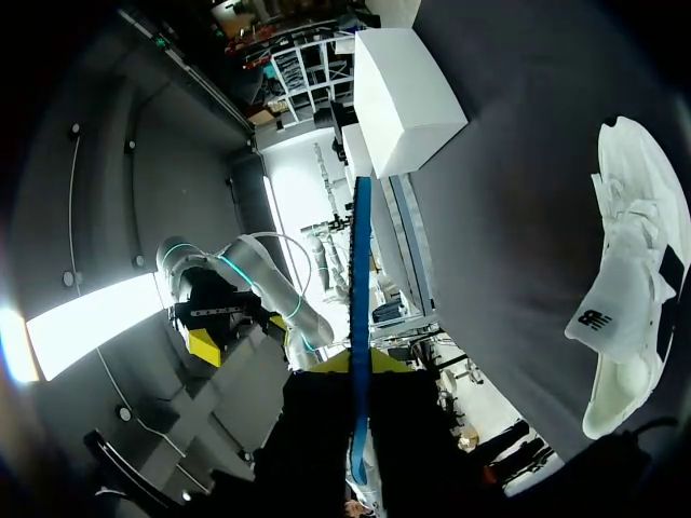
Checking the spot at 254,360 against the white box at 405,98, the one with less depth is the white box at 405,98.
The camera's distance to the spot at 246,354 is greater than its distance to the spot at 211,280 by 2.5 m.
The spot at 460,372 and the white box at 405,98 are 3.4 m apart.
